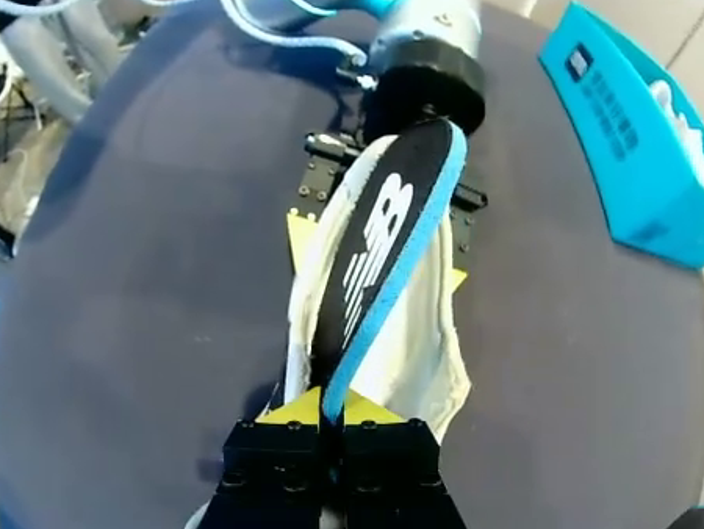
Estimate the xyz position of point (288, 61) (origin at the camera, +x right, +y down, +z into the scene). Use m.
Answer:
(-0.070, -0.236, 0.325)

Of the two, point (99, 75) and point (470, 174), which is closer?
point (470, 174)

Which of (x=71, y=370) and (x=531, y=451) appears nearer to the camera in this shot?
(x=71, y=370)

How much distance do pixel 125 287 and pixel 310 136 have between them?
0.593 ft

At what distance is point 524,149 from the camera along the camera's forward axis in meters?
0.323

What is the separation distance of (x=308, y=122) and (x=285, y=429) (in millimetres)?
276

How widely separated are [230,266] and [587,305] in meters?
0.325

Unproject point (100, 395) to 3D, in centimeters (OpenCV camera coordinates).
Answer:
(-18.6, 9.8, 17.8)

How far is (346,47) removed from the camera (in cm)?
24.4

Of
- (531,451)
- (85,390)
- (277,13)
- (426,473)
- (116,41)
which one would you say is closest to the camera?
(426,473)

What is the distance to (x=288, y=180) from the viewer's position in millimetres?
264

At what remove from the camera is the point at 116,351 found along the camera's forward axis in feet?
0.634

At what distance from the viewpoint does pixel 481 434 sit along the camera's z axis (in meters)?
0.210

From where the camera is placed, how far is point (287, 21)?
0.263m

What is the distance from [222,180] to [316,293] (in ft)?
0.569

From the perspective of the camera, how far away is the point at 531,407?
22.1 cm

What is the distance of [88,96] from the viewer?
1.035m
